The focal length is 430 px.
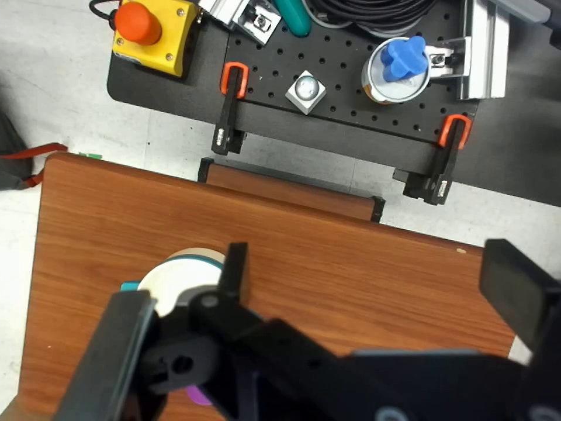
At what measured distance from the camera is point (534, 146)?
20.11 inches

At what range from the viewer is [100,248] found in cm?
52.8

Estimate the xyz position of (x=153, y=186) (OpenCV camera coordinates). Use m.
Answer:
(-0.148, -0.028, 0.506)

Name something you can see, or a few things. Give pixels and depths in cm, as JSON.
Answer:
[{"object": "black bench", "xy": [349, 120], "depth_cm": 51.2}, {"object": "pot", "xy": [179, 279], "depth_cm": 46.5}]

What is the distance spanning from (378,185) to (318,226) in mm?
789

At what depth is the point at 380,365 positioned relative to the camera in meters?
0.092

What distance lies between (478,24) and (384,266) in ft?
0.933

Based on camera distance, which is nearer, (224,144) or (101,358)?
(101,358)

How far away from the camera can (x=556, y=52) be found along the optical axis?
1.604ft

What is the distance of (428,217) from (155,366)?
123.4 cm

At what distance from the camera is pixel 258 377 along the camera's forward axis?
93 mm

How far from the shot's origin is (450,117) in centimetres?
49.2

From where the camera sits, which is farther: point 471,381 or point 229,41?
point 229,41

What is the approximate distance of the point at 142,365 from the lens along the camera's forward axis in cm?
10.0

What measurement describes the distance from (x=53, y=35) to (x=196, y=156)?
52.7 cm

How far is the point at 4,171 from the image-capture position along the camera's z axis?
1.232m

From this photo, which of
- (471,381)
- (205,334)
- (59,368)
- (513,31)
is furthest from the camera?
(59,368)

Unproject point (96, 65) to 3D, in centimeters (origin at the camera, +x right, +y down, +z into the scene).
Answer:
(-53.3, -42.2, 126.4)
